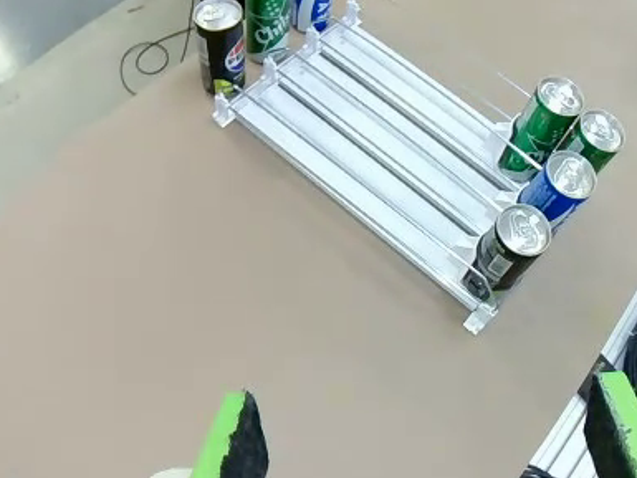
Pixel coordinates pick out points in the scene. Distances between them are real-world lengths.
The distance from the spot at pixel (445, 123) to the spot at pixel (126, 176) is 37.7 centimeters.
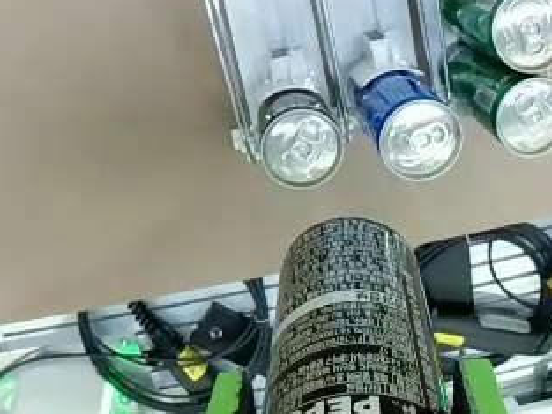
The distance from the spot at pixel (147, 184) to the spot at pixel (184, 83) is 9.3 centimeters.
